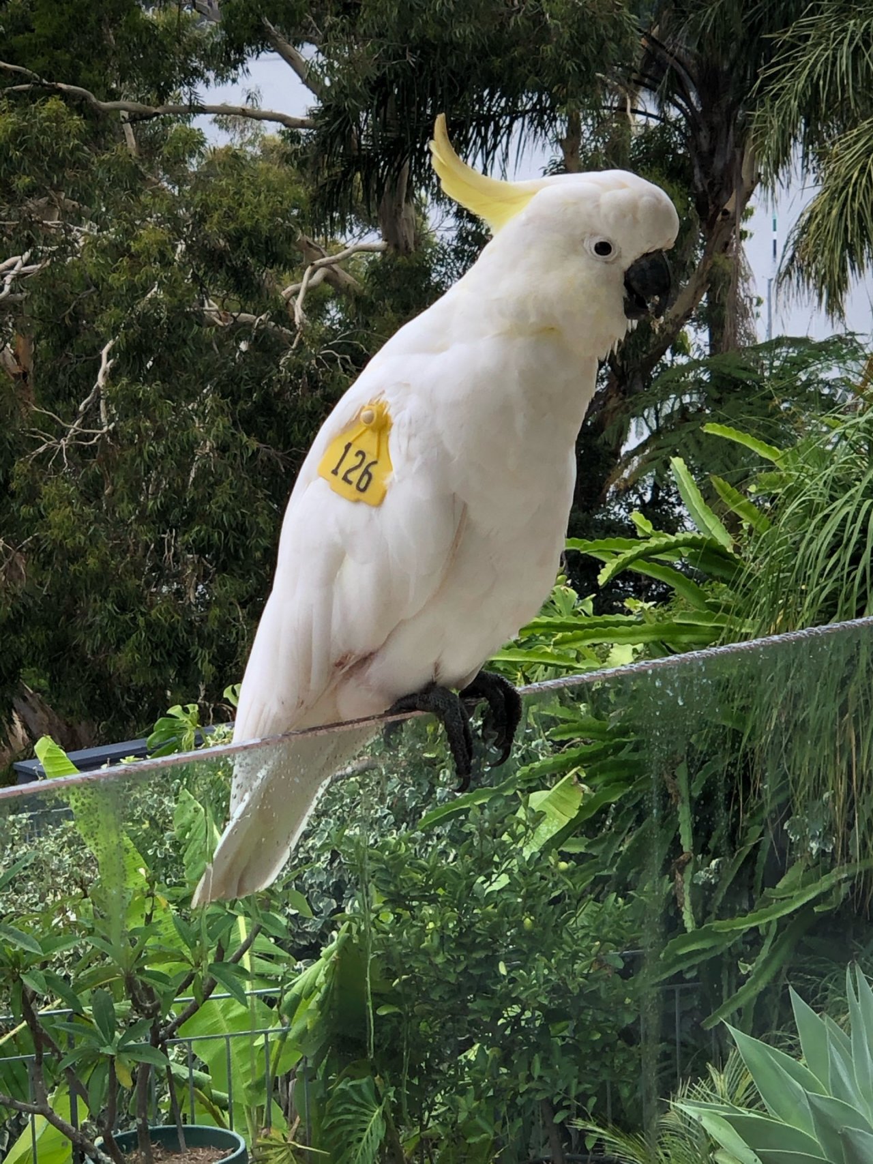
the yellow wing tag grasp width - 4 centimeters
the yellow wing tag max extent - 6 centimeters
